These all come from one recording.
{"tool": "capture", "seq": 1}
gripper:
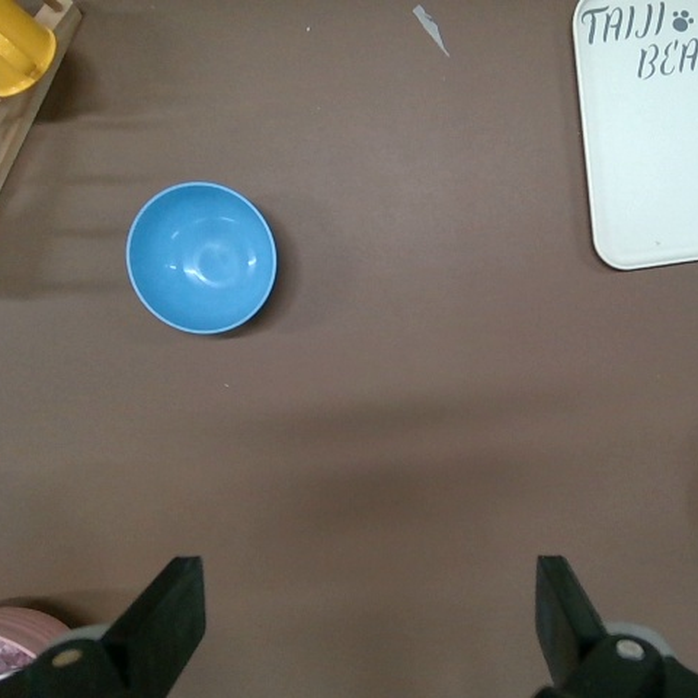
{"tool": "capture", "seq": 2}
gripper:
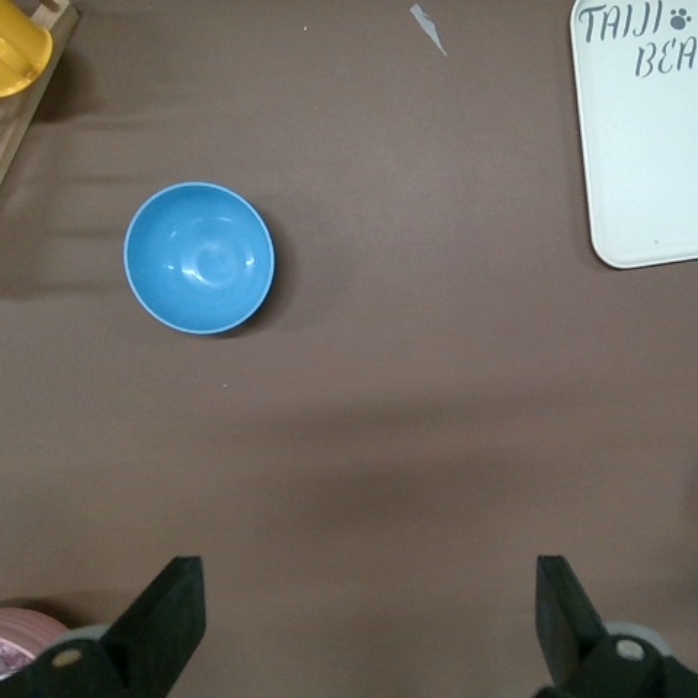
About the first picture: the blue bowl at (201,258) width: 13.9cm
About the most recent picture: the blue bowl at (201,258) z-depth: 54.9cm
